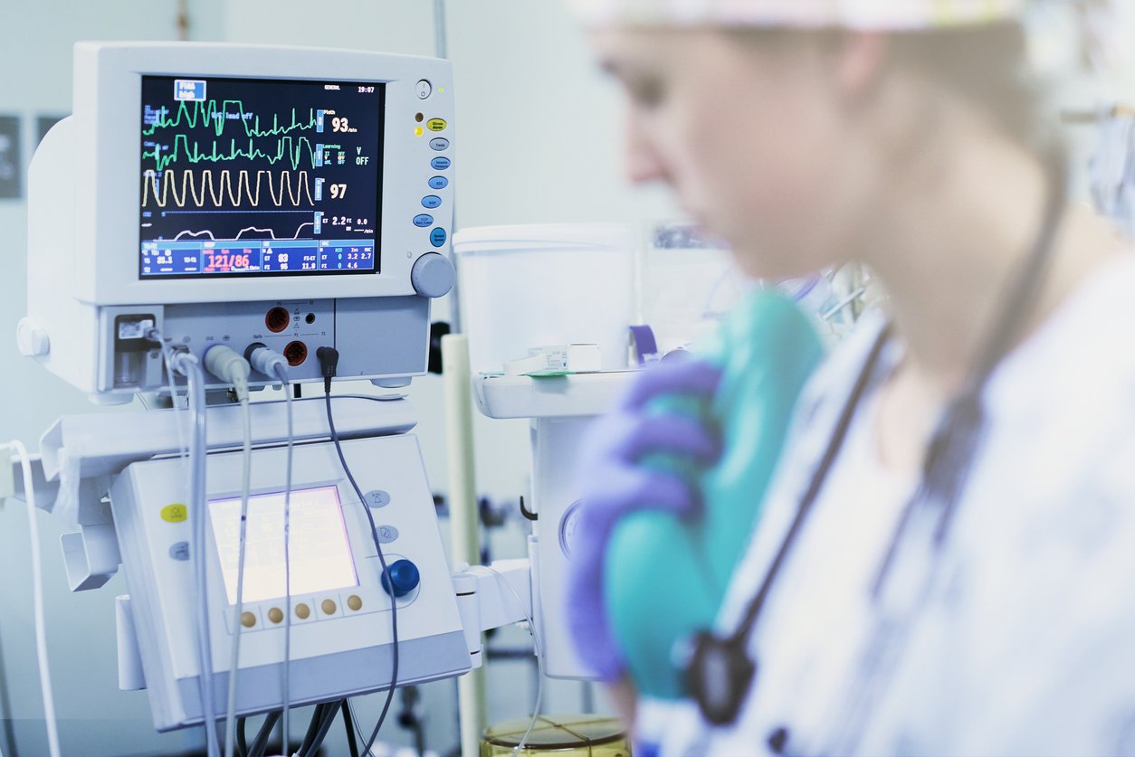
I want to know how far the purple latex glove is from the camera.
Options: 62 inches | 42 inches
42 inches
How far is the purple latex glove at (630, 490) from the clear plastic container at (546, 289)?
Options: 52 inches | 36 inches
36 inches
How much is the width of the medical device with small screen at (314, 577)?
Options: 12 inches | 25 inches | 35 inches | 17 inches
12 inches
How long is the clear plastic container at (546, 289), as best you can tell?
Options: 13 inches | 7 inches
7 inches
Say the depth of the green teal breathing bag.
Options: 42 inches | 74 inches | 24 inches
42 inches
